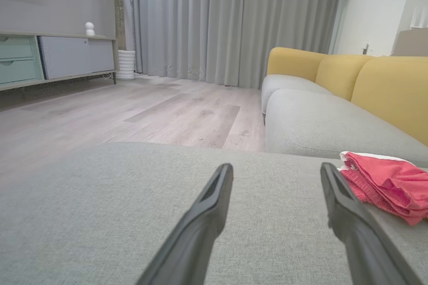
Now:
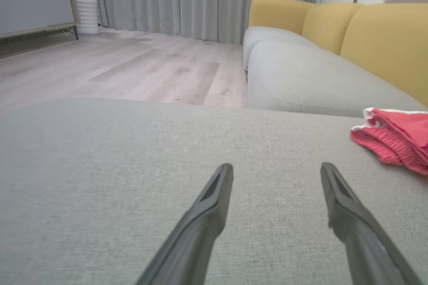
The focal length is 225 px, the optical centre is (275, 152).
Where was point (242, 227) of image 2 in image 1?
[268, 250]
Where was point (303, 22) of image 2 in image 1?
[317, 71]
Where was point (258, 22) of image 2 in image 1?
[276, 71]
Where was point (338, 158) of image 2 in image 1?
hidden
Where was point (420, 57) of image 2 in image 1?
[425, 105]
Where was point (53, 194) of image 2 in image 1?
[128, 219]
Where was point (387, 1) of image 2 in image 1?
[393, 53]
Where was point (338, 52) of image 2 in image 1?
[349, 99]
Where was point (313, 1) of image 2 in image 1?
[326, 52]
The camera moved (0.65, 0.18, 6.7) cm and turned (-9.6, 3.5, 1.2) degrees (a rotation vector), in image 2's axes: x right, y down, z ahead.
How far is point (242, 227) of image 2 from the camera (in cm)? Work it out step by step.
In image 1: (268, 250)
Lens distortion: small
Without the rotation = (268, 250) rotated by (9.6, -3.5, -1.2) degrees = (257, 208)
Parallax in y = 208 - 227 = -19 px
Pixels from centre = 208 - 152 = 56 px
Depth = (focal length * move down - pixels from centre * move ahead) / parallax = (225 * 0.18 - 56 * 6.7) / (-19) = (40.5 - 375.2) / (-19) = -334.7 / (-19) = 17.6 cm
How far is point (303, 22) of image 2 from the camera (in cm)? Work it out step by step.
In image 1: (317, 71)
Lens distortion: small
Without the rotation = (317, 71) rotated by (9.6, -3.5, -1.2) degrees = (303, 25)
Parallax in y = 25 - 22 = 3 px, too small to triangulate
Depth: about 253.0 cm
